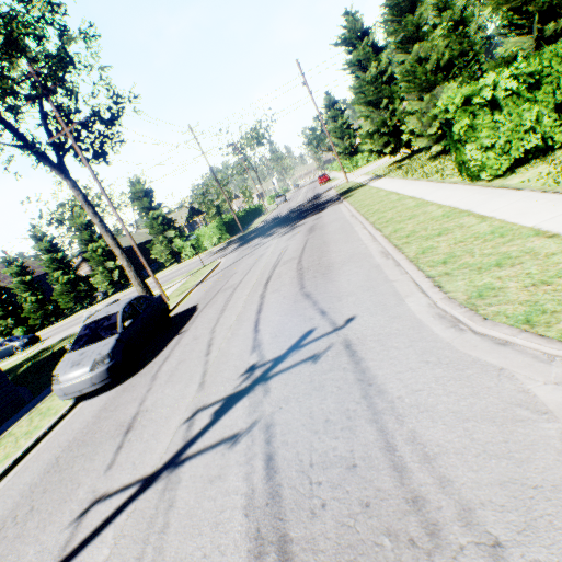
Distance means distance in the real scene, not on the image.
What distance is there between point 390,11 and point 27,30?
1745cm

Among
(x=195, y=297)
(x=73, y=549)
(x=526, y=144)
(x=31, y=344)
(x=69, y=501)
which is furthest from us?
(x=31, y=344)

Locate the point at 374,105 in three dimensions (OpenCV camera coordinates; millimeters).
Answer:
(7593, -14334, 28597)

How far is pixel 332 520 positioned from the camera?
2906mm

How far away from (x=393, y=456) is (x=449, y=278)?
345 centimetres

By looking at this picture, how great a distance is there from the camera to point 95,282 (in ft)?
134

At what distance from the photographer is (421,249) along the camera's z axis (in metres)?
7.62

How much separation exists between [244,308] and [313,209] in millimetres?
18413

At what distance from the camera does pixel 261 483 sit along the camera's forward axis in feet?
11.9

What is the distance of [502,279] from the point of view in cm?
497

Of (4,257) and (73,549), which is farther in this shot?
(4,257)

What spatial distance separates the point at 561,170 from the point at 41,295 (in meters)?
51.2

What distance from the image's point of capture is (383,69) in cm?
2739

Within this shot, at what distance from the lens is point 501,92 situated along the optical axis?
959 centimetres

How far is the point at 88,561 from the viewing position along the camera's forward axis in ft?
12.3

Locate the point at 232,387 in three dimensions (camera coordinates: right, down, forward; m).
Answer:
(-0.82, 1.79, 5.94)

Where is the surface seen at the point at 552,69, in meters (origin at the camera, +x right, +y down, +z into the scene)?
(7.91, -6.17, 10.29)

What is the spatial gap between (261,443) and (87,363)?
6485 millimetres

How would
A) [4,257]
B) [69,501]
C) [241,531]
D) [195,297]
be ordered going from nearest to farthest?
[241,531]
[69,501]
[195,297]
[4,257]

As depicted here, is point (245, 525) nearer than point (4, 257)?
Yes

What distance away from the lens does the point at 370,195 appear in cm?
1893

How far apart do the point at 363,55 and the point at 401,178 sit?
44.0 ft

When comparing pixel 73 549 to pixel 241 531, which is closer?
pixel 241 531
